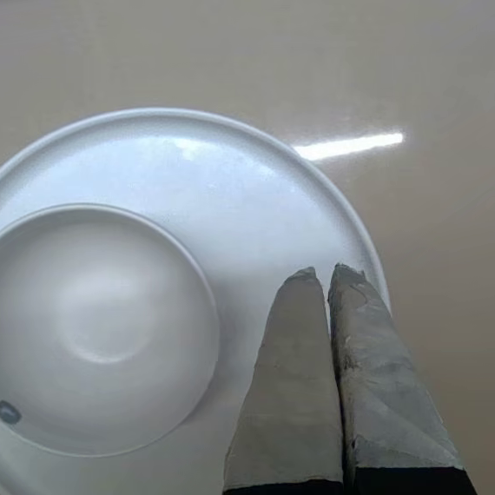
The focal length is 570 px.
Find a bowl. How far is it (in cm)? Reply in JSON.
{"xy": [86, 330], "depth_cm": 31.3}
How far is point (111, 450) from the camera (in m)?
0.268
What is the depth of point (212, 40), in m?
0.311
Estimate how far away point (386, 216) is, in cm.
33.9
